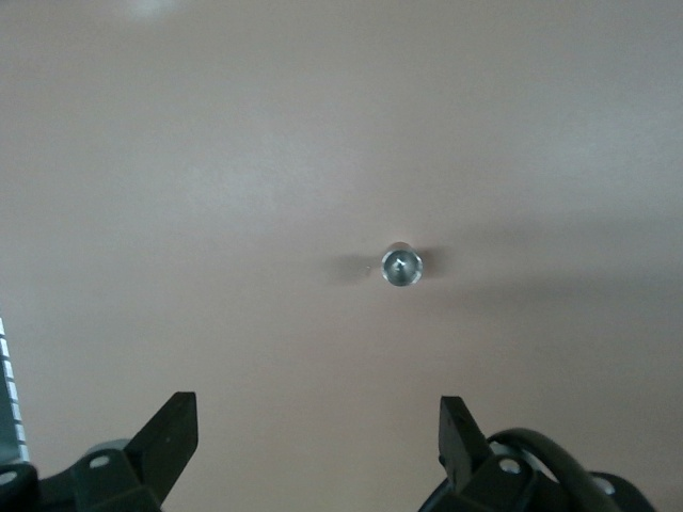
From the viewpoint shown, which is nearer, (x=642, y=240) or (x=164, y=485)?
(x=164, y=485)

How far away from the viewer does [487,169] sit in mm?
592

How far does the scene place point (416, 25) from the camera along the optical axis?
57.3 centimetres

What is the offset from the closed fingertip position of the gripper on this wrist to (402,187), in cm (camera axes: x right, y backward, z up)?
(9.5, -44.3, 17.0)

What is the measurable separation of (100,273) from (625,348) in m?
0.83

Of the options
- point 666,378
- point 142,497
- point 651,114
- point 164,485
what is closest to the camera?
point 142,497

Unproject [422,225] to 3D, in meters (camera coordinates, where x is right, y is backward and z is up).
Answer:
(0.114, -0.612, 0.052)

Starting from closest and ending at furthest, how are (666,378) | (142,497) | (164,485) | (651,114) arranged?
1. (142,497)
2. (164,485)
3. (651,114)
4. (666,378)

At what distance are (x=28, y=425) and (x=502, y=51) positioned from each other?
3.236 feet

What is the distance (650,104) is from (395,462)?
0.65 metres

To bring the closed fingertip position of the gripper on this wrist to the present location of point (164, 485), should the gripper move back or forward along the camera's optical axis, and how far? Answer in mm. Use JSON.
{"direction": "back", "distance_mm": 41}

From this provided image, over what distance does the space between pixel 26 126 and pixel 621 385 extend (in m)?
1.01

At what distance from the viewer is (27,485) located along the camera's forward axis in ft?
0.32

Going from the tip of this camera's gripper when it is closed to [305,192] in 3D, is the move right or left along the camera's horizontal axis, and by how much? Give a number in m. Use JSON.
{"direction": "left", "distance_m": 0.048}

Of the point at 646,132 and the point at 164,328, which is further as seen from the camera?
the point at 164,328

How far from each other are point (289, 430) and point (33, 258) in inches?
20.21

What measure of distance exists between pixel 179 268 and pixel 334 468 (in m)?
0.41

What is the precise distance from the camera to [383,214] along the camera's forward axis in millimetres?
616

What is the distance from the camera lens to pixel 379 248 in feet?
2.05

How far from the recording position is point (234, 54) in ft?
1.98

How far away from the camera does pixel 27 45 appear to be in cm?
63.3

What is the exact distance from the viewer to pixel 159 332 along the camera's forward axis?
0.68 m

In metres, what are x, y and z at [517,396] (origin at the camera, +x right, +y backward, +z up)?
(0.266, -0.635, -0.209)

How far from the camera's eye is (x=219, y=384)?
681mm

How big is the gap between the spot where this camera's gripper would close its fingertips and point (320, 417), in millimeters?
543

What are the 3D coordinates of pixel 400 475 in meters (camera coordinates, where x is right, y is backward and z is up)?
(0.091, -0.671, -0.350)

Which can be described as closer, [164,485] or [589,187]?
[164,485]
